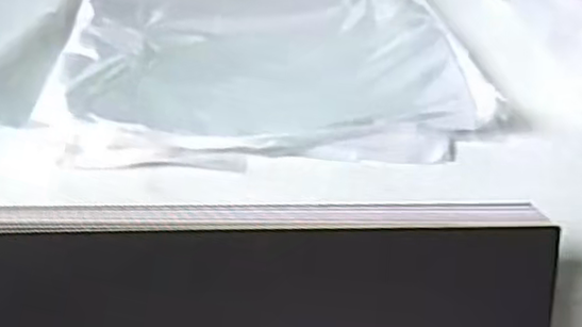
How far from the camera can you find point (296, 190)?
391 millimetres

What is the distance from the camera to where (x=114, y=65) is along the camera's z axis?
46.5cm

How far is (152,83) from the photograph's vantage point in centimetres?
44.9

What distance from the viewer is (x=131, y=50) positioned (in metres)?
0.488

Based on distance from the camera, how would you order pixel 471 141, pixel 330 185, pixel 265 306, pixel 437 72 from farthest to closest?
1. pixel 265 306
2. pixel 437 72
3. pixel 471 141
4. pixel 330 185

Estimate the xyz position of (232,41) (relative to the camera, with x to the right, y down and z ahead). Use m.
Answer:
(-0.041, -0.086, 0.521)

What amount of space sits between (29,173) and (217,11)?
234 millimetres

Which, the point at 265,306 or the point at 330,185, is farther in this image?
the point at 265,306

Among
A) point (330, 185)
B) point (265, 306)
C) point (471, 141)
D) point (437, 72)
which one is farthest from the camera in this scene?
point (265, 306)

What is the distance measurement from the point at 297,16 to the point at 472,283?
0.802 feet

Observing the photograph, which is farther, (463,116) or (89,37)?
(89,37)

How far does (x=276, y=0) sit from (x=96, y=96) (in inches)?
8.57

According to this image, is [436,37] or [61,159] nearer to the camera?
[61,159]

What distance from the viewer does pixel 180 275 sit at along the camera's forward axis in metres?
0.539

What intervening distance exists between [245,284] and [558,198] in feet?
0.828

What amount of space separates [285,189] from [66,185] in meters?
0.115

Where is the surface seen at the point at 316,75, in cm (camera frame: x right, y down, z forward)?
(1.7, -5.9, 49.1)

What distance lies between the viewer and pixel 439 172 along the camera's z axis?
412 mm

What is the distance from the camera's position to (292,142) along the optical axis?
418mm

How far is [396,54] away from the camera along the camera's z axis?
510 millimetres

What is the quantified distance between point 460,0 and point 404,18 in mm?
96

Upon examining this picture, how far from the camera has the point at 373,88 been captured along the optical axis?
47.8 centimetres

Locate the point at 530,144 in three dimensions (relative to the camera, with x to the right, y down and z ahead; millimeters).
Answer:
(141, -11, 439)
